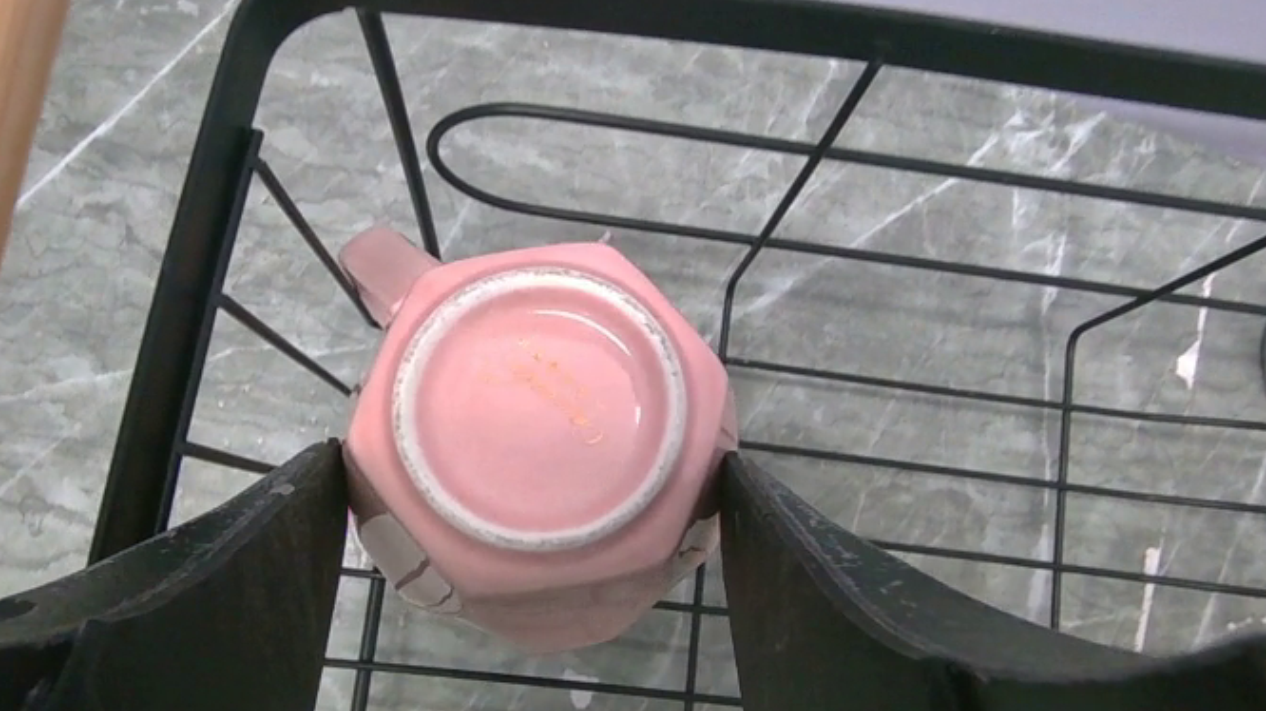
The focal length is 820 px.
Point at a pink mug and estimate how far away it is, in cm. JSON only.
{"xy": [544, 430], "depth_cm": 13.1}
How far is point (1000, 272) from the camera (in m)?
0.302
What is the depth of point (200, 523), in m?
0.104
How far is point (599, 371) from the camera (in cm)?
13.3
